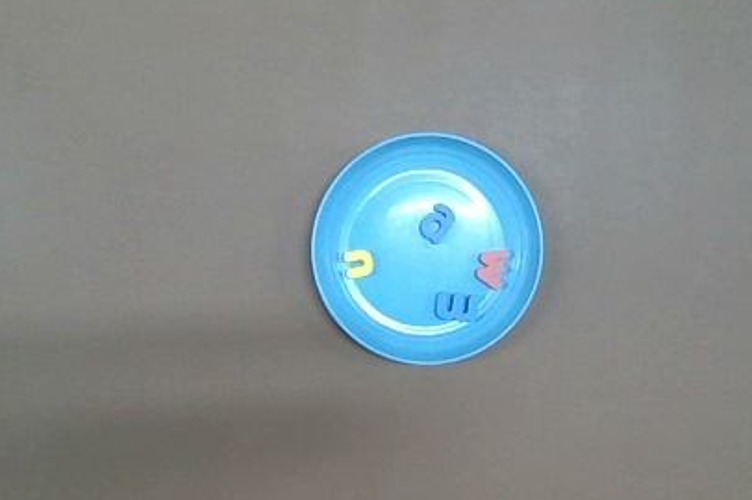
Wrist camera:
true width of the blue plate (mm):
198
